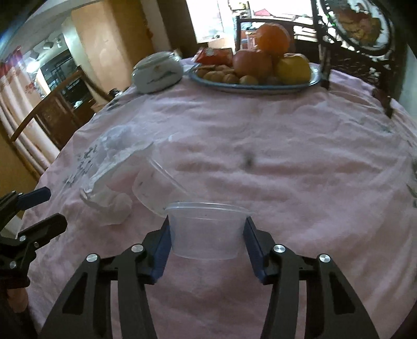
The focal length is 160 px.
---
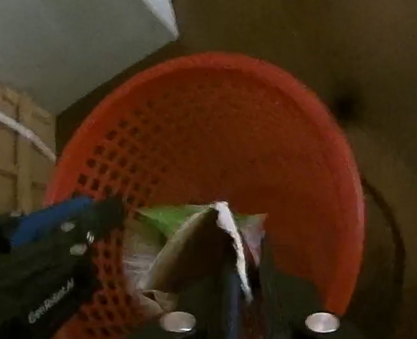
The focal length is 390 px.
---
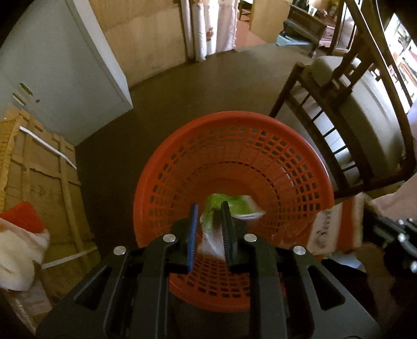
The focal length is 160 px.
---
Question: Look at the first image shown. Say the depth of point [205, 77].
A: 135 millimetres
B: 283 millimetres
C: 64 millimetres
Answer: B

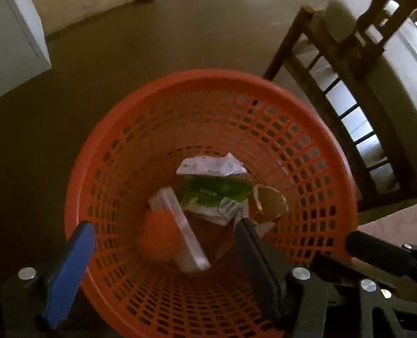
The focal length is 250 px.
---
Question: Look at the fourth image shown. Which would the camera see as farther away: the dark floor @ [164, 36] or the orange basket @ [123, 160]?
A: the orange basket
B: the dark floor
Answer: B

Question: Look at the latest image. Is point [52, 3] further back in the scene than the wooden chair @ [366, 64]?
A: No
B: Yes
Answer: B

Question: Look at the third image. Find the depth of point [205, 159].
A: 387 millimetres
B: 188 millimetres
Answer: B

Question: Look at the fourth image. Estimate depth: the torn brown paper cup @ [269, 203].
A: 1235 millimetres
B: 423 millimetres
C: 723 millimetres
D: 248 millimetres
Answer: D

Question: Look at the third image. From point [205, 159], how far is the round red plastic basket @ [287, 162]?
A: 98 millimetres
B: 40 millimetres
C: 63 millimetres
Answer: A

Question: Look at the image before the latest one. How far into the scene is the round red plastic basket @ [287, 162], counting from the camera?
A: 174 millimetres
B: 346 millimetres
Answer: A

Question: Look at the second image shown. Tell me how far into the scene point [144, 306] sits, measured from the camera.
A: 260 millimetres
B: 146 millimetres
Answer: A

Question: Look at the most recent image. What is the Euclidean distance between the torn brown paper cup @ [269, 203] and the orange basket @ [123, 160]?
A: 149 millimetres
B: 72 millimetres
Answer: A

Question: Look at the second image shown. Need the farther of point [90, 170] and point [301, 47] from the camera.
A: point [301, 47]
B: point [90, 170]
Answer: A

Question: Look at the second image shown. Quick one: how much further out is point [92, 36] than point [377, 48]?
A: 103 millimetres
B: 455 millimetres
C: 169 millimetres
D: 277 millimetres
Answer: C

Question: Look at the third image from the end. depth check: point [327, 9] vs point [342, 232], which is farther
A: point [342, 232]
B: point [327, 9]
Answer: B

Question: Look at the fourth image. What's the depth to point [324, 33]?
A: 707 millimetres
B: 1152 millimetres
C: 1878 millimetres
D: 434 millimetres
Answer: D

